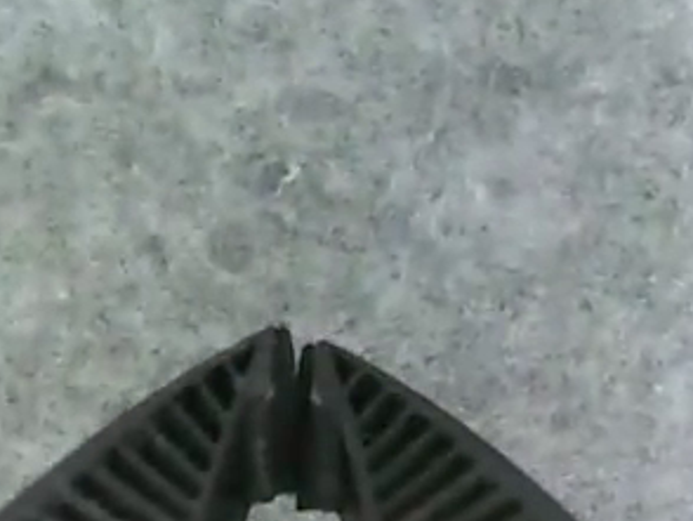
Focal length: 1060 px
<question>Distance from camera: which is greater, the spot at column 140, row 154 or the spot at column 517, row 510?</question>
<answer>spot at column 140, row 154</answer>
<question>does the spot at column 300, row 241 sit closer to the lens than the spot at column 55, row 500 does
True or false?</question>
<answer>False.</answer>
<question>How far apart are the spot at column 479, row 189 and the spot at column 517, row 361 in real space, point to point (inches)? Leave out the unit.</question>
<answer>1.0</answer>
